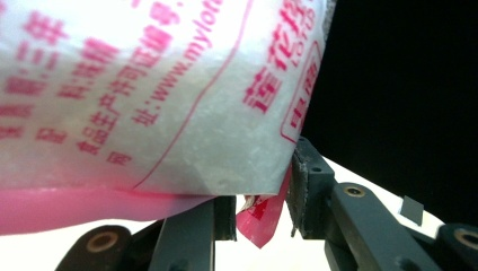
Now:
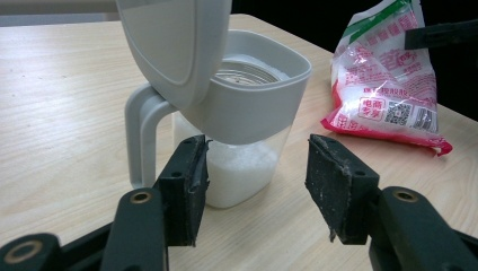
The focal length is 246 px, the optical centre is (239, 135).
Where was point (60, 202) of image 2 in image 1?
out of view
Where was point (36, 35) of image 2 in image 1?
out of view
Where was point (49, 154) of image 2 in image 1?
out of view
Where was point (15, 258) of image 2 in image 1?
on the gripper
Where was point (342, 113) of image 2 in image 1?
hidden
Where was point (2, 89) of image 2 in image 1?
out of view
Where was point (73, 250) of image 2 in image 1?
on the gripper
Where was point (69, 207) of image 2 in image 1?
out of view
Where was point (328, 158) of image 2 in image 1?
on the gripper
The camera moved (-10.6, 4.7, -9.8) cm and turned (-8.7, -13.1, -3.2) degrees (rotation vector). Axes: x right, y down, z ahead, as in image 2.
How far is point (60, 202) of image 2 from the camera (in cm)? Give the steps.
Match in image 1: out of view, so can't triangulate
Depth ≈ 16.7 cm
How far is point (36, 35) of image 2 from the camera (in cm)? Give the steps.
Match in image 1: out of view, so can't triangulate
Depth ≈ 35.2 cm
